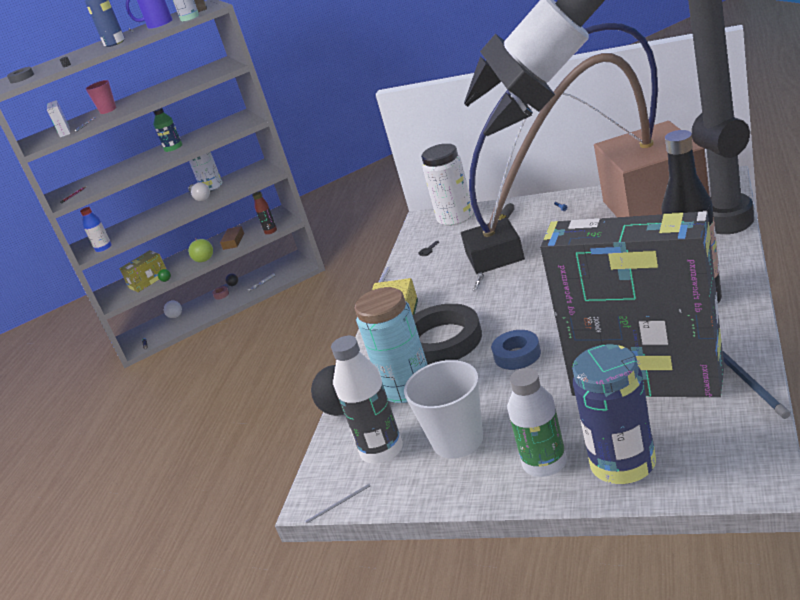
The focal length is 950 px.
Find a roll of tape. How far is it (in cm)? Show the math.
Location: (517, 356)
Edge pixels: (493, 355), (538, 344)
Apparent size = √((538 − 493)² + (355 − 344)²) = 46 px
True size ≈ 5.9 cm
Depth = focal length × true size ÷ apparent size = 950 × 5.9 ÷ 46 = 121.8 cm
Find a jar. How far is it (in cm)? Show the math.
Location: (614, 414)
Edge pixels: (600, 345), (628, 482)
Apparent size = √((628 − 600)² + (482 − 345)²) = 140 px
True size ≈ 14.6 cm
Depth = focal length × true size ÷ apparent size = 950 × 14.6 ÷ 140 = 99.1 cm
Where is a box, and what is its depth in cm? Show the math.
Location: (639, 297)
Edge pixels: (554, 314), (717, 304)
Apparent size = √((717 − 554)² + (314 − 304)²) = 163 px
True size ≈ 17.4 cm
Depth = focal length × true size ÷ apparent size = 950 × 17.4 ÷ 163 = 101.4 cm
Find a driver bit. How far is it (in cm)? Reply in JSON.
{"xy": [337, 503], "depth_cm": 108.1}
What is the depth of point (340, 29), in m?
3.52
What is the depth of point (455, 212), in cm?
156.7
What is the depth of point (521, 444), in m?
1.02
